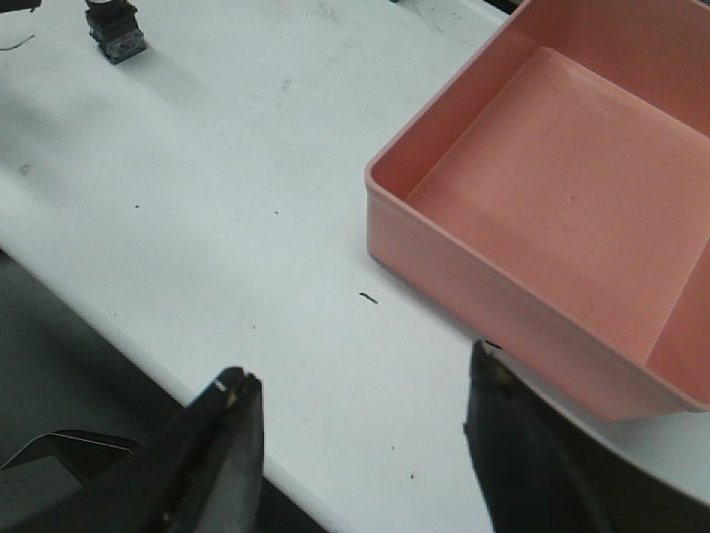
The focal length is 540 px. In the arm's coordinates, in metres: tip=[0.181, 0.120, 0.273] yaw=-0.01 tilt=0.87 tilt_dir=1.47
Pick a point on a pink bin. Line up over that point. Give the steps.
Pink bin: at (540, 199)
Going straight down, the gripper lands at: (324, 507)
Offset right in the image: about 0.179 m
Offset up in the image: about 0.231 m
Image right, in the arm's axes = (cos(yaw), sin(yaw)) = (cos(-0.01), sin(-0.01)) = (1.000, -0.010)
Image up, in the arm's axes = (-sin(yaw), cos(yaw)) = (0.010, 1.000)
Move = offset right * image right + offset up * image up = 0.179 * (1.000, -0.010) + 0.231 * (0.010, 1.000) = (0.181, 0.229) m
Target = tip + move = (0.181, 0.120) + (0.181, 0.229) = (0.362, 0.349) m
Distance to move = sqrt(0.181^2 + 0.229^2) = 0.292 m
Already lined up (within 0.02 m)? 0.292 >= 0.02, so no
